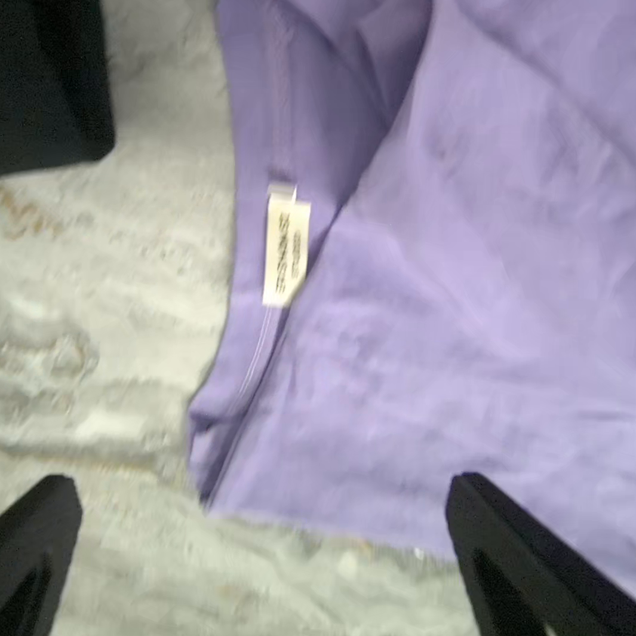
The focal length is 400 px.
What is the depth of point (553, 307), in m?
0.158
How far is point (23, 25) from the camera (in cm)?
12.4
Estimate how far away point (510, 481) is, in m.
0.180
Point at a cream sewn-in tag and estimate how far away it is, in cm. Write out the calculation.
Position in the image: (286, 248)
Endpoints: (283, 306), (290, 197)
Size in pixels = sqrt((290 - 283)**2 + (306 - 197)**2) = 109 px
True size ~ 4.3 cm
Distance = focal length * true size / size in pixels = 400 * 4.3 / 109 = 15.8 cm
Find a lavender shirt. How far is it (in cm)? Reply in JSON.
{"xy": [525, 119], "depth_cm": 14.3}
